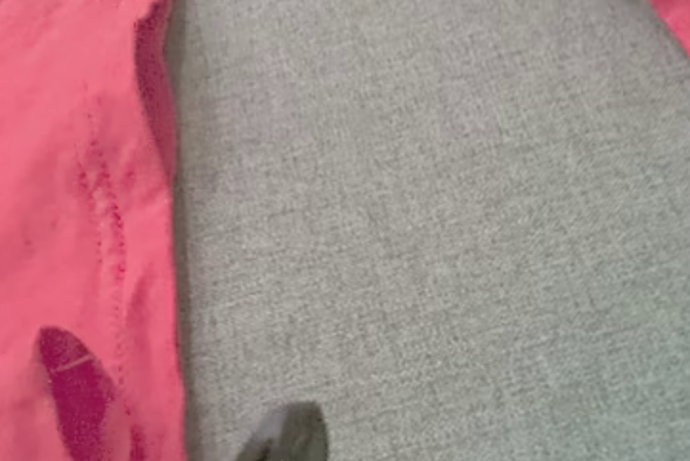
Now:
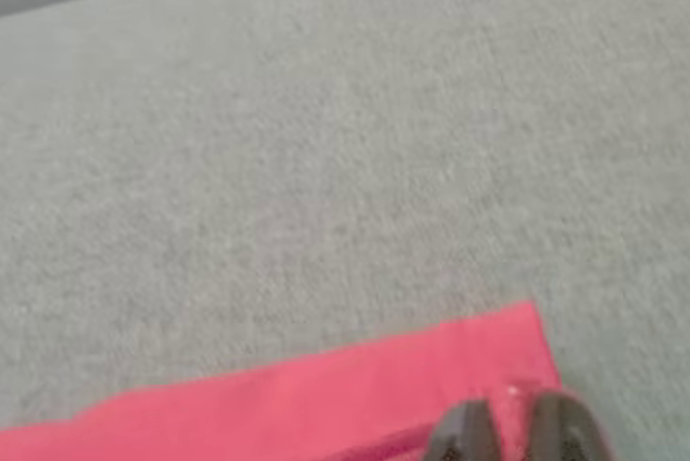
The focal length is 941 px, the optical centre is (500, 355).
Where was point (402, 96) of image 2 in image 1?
out of view
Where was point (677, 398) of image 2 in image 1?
[326, 58]
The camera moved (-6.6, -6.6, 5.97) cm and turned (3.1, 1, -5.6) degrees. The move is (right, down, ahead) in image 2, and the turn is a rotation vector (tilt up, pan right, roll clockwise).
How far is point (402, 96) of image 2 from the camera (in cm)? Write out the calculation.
In image 1: out of view, so can't triangulate
Depth ≈ 22.1 cm
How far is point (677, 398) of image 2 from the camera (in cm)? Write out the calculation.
In image 1: (326, 58)
Lens distortion: small
With the camera's turn undone = (326, 58) rotated by (-3.1, -1, 5.6) degrees = (339, 96)
Parallax in x = 339 − 677 = -338 px
Pixels from centre = 339 − 500 = -161 px
Depth = (focal length × move right − pixels from centre × move ahead) ÷ parallax = (941 × (-6.6) − (-161) × 5.97) ÷ (-338) = (-6210.6 − (-961.17)) ÷ (-338) = -5249.43 ÷ (-338) = 15.5 cm
